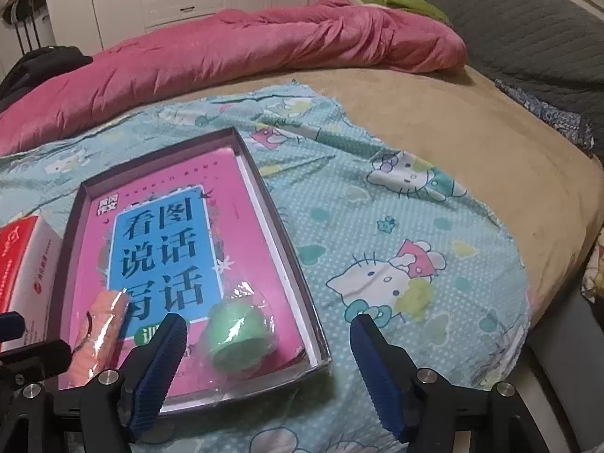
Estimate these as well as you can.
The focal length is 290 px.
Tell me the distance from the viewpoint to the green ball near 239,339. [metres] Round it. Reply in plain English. Relative to the camera, the green ball near 239,339 sits at a depth of 0.16 metres.
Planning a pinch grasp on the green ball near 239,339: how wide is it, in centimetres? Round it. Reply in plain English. From the image, the width of the green ball near 239,339 is estimated at 4 centimetres.
